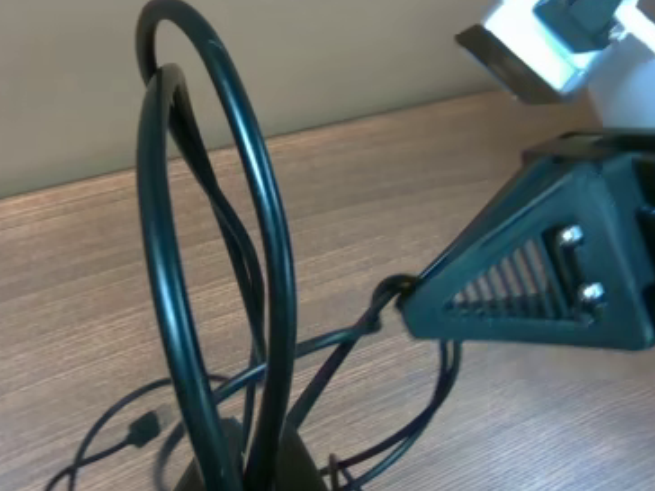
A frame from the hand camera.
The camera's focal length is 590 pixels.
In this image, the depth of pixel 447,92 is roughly 69.4 cm.
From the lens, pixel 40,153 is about 46.5 cm away.
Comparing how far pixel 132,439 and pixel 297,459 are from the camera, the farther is pixel 132,439.
